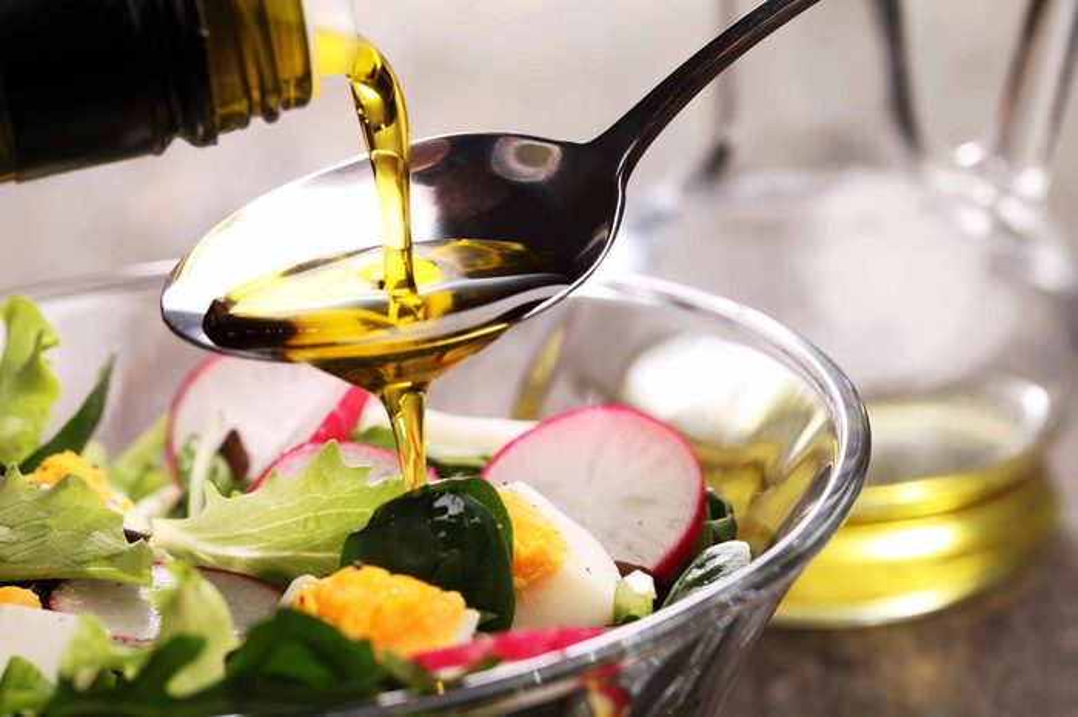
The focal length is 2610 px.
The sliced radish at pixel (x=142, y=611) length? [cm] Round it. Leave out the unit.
4
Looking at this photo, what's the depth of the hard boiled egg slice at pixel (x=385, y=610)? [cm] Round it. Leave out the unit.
42
